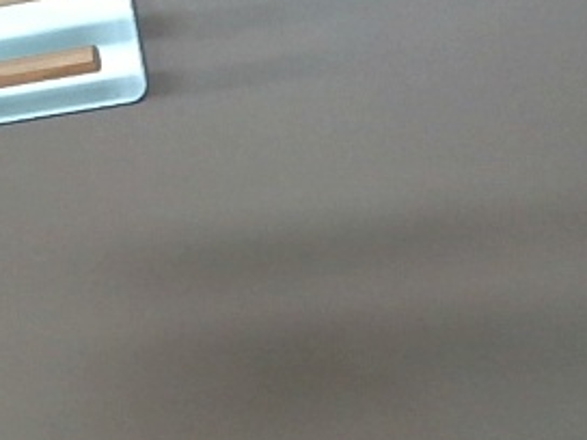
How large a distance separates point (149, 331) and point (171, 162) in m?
0.116

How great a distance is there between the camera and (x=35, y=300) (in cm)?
57.0

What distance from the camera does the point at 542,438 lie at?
0.570 m

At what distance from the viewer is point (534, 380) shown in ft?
1.844

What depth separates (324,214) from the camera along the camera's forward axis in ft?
1.792

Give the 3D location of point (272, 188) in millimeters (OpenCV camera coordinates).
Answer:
(-14, -21, 544)

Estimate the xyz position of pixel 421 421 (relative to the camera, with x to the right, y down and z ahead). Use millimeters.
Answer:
(86, 135, 573)

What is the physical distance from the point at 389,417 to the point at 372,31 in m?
0.257

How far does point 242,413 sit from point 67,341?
129mm

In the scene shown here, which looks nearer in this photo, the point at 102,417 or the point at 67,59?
the point at 67,59

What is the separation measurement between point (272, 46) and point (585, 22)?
194 mm

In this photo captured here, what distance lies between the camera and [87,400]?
583 mm

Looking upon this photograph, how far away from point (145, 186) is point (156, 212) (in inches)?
0.73

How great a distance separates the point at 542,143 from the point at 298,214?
0.528 ft

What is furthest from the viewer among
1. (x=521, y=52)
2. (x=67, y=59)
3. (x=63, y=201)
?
(x=63, y=201)

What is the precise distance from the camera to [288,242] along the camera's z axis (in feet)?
1.810

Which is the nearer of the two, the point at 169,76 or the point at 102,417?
the point at 169,76

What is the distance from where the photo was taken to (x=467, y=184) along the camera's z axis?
0.537 metres

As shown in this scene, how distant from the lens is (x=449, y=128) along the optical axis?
0.530 meters

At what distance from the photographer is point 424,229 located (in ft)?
1.787

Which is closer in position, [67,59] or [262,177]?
[67,59]

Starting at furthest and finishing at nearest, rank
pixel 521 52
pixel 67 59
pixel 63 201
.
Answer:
pixel 63 201
pixel 521 52
pixel 67 59

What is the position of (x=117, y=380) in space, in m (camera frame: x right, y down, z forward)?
(-0.121, 0.110, 0.579)
